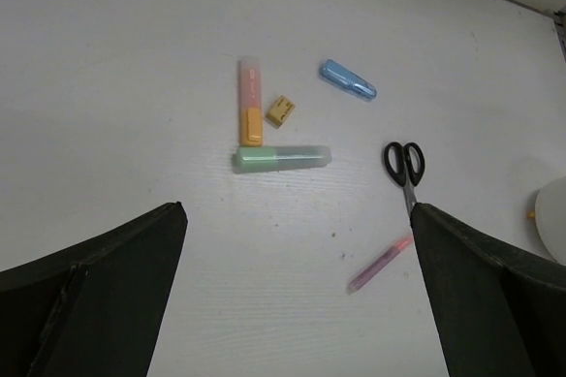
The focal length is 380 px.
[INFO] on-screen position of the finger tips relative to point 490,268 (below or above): above
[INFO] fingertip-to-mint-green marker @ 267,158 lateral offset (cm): 4 left
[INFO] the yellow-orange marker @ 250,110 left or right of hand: left
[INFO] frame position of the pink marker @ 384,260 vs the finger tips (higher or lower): lower
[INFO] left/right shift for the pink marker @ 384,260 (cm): 9 right
